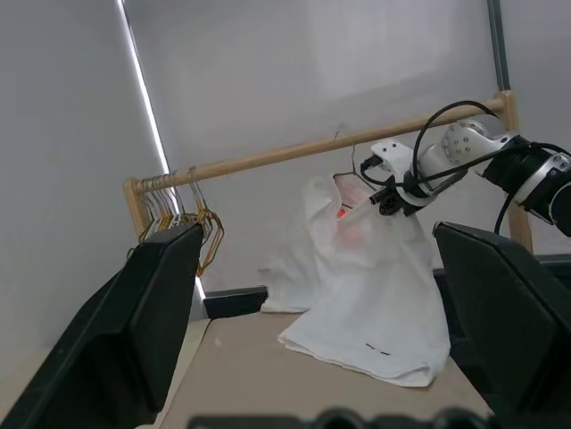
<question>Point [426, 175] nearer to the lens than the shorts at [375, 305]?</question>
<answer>Yes</answer>
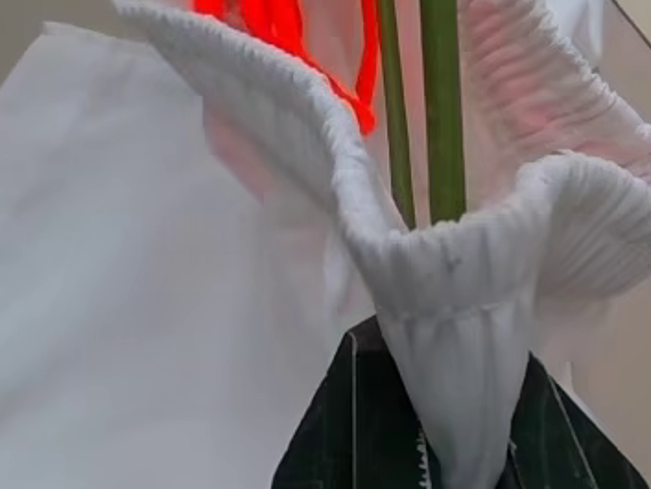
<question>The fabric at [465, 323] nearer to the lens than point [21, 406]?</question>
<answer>Yes</answer>
